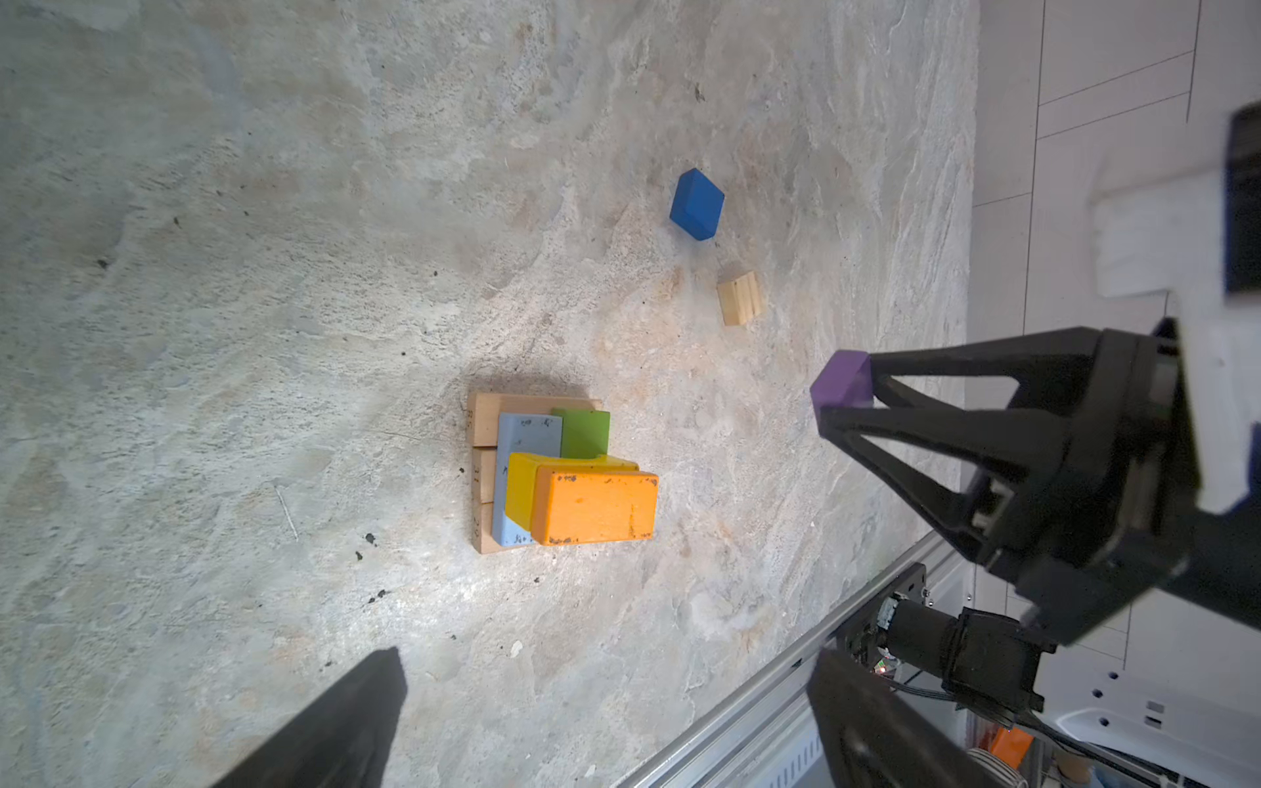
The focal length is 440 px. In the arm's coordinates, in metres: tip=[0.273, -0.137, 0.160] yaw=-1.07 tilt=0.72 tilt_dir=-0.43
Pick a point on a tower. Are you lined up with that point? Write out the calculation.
Tower: at (559, 471)
Going straight down, the gripper lands at: (424, 515)
Gap right in the image ≈ 0.034 m
Gap up in the image ≈ 0.027 m
Image right, in the arm's axes = (cos(yaw), sin(yaw)) = (cos(-1.07), sin(-1.07)) = (0.480, -0.877)
Image up, in the arm's axes = (-sin(yaw), cos(yaw)) = (0.877, 0.480)
Move = gap right × image right + gap up × image up = 0.034 × (0.480, -0.877) + 0.027 × (0.877, 0.480) = (0.040, -0.017) m
Target = tip + move = (0.273, -0.137) + (0.040, -0.017) = (0.313, -0.154) m
Distance to move = √(0.040² + (-0.017)²) = 0.043 m
Lined up (within 0.02 m)? 0.043 ≥ 0.02, so no
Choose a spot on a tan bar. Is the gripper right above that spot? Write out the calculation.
Tan bar: at (483, 417)
Going straight down, the gripper lands at: (424, 515)
Gap right in the image ≈ 0.024 m
Gap up in the image ≈ 0.045 m
Image right, in the arm's axes = (cos(yaw), sin(yaw)) = (cos(-1.07), sin(-1.07)) = (0.480, -0.877)
Image up, in the arm's axes = (-sin(yaw), cos(yaw)) = (0.877, 0.480)
Move = gap right × image right + gap up × image up = 0.024 × (0.480, -0.877) + 0.045 × (0.877, 0.480) = (0.051, 0.001) m
Target = tip + move = (0.273, -0.137) + (0.051, 0.001) = (0.324, -0.136) m
Distance to move = √(0.051² + 0.001²) = 0.051 m
Lined up (within 0.02 m)? 0.051 ≥ 0.02, so no
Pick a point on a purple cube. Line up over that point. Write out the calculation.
Purple cube: at (842, 379)
Going straight down, the gripper lands at: (424, 515)
Gap right in the image ≈ 0.151 m
Gap up in the image ≈ 0.062 m
Image right, in the arm's axes = (cos(yaw), sin(yaw)) = (cos(-1.07), sin(-1.07)) = (0.480, -0.877)
Image up, in the arm's axes = (-sin(yaw), cos(yaw)) = (0.877, 0.480)
Move = gap right × image right + gap up × image up = 0.151 × (0.480, -0.877) + 0.062 × (0.877, 0.480) = (0.127, -0.103) m
Target = tip + move = (0.273, -0.137) + (0.127, -0.103) = (0.400, -0.240) m
Distance to move = √(0.127² + (-0.103)²) = 0.164 m
Lined up already (within 0.02 m)? 0.164 ≥ 0.02, so no
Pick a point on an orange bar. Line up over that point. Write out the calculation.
Orange bar: at (593, 507)
Going straight down, the gripper lands at: (424, 515)
Gap right in the image ≈ 0.051 m
Gap up in the image ≈ 0.011 m
Image right, in the arm's axes = (cos(yaw), sin(yaw)) = (cos(-1.07), sin(-1.07)) = (0.480, -0.877)
Image up, in the arm's axes = (-sin(yaw), cos(yaw)) = (0.877, 0.480)
Move = gap right × image right + gap up × image up = 0.051 × (0.480, -0.877) + 0.011 × (0.877, 0.480) = (0.034, -0.039) m
Target = tip + move = (0.273, -0.137) + (0.034, -0.039) = (0.307, -0.176) m
Distance to move = √(0.034² + (-0.039)²) = 0.052 m
Lined up already (within 0.02 m)? 0.052 ≥ 0.02, so no
